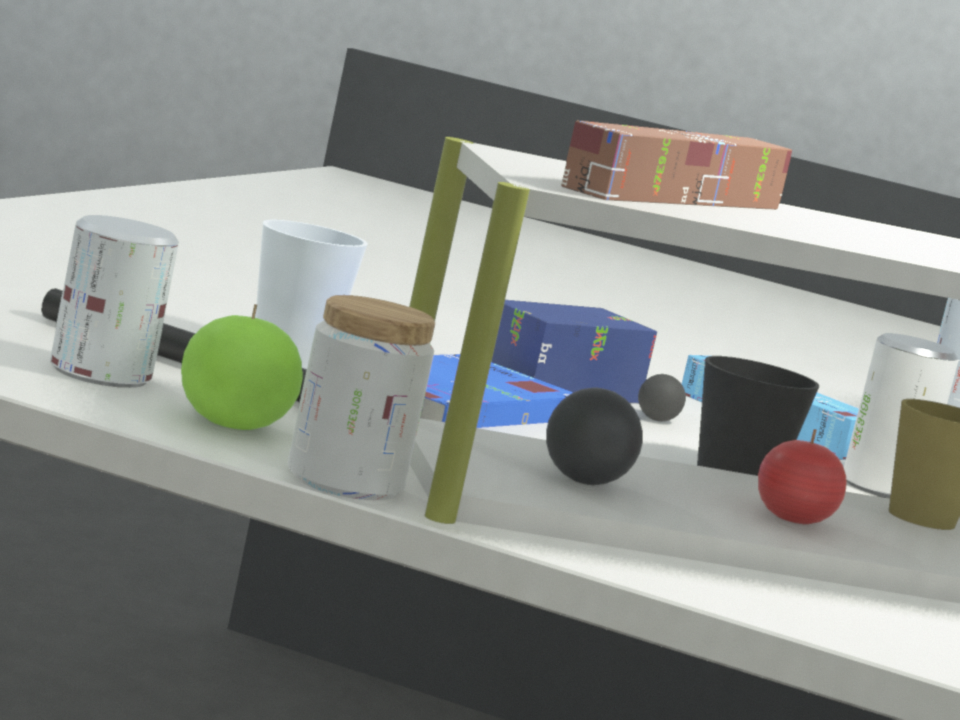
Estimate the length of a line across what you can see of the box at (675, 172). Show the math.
Actual size ≈ 4.8 cm
Edges: (672, 203), (680, 131)
Size in pixels = √((680 − 672)² + (203 − 131)²) = 72 px
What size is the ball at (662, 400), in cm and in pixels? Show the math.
Actual size ≈ 3.9 cm
Edges: (662, 374), (662, 421)
Size in pixels = 421 − 374 = 47 px
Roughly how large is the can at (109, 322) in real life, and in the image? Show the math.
Actual size ≈ 12.1 cm
Edges: (98, 384), (129, 219)
Size in pixels = √((129 − 98)² + (384 − 219)²) = 168 px
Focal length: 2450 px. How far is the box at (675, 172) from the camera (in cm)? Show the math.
Depth = focal length × actual size ÷ size in pixels = 2450 × 4.8 ÷ 72 = 163.3 cm
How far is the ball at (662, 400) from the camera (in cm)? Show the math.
Depth = focal length × actual size ÷ size in pixels = 2450 × 3.9 ÷ 47 = 203.3 cm
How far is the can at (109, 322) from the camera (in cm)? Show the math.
Depth = focal length × actual size ÷ size in pixels = 2450 × 12.1 ÷ 168 = 176.5 cm
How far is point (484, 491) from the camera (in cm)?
159.9
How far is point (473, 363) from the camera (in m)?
1.547
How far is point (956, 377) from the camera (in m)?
2.033
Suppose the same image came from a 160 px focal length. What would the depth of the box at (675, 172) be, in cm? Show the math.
Depth = focal length × actual size ÷ size in pixels = 160 × 4.8 ÷ 72 = 10.7 cm
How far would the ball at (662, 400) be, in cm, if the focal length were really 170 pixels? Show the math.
Depth = focal length × actual size ÷ size in pixels = 170 × 3.9 ÷ 47 = 14.1 cm
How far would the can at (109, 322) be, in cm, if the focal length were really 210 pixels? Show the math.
Depth = focal length × actual size ÷ size in pixels = 210 × 12.1 ÷ 168 = 15.1 cm
